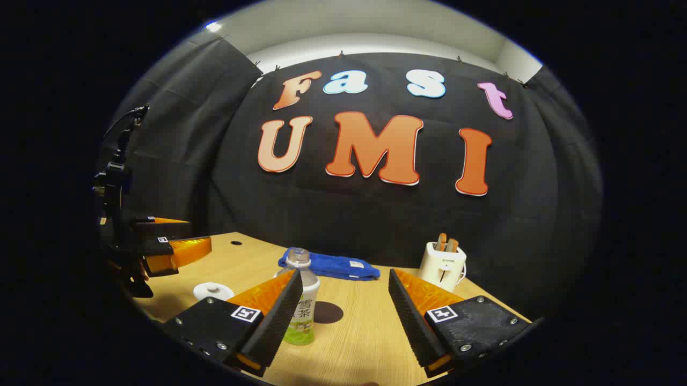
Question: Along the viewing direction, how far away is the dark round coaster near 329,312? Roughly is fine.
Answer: In camera coordinates, the dark round coaster near 329,312 has a depth of 28 centimetres.

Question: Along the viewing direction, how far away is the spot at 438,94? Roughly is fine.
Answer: In camera coordinates, the spot at 438,94 has a depth of 51 centimetres.

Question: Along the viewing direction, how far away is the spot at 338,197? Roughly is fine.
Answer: In camera coordinates, the spot at 338,197 has a depth of 60 centimetres.

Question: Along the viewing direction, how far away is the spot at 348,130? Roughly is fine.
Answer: In camera coordinates, the spot at 348,130 has a depth of 59 centimetres.

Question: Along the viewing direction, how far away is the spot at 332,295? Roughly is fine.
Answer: In camera coordinates, the spot at 332,295 has a depth of 36 centimetres.

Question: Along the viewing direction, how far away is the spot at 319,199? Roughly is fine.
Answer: In camera coordinates, the spot at 319,199 has a depth of 62 centimetres.

